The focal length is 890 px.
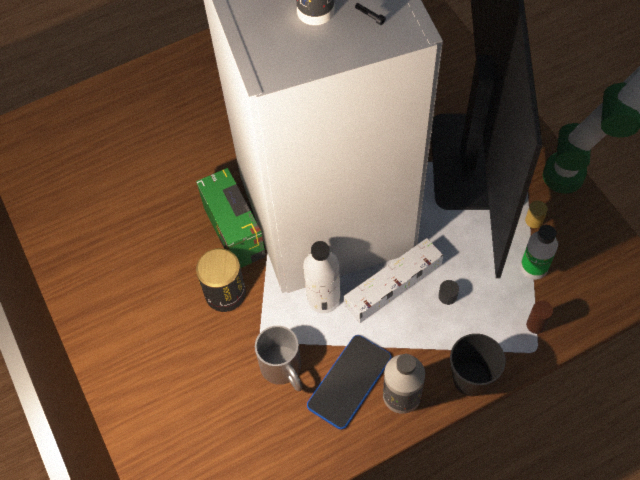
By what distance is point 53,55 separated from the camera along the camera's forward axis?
2.719 meters

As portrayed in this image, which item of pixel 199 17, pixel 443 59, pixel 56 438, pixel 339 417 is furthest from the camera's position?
pixel 199 17

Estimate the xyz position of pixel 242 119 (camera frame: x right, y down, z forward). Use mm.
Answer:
(-113, -175, 1298)

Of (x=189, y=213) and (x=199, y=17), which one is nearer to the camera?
(x=189, y=213)

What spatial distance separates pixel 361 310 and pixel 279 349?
0.518ft

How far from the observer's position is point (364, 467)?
4.765 ft

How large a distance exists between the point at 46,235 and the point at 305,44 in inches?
30.28

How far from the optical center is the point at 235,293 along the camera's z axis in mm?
1547

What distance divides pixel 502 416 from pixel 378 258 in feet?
2.378

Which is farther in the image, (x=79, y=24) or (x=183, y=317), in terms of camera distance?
(x=79, y=24)

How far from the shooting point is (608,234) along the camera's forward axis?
1.643 meters

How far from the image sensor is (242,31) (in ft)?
3.821

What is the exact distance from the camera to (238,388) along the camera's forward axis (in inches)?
60.04

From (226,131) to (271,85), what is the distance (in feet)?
2.225

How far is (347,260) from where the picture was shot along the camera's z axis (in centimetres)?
157.6

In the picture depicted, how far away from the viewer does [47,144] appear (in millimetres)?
1786

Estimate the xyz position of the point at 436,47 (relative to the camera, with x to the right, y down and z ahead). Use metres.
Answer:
(0.149, -0.247, 1.146)
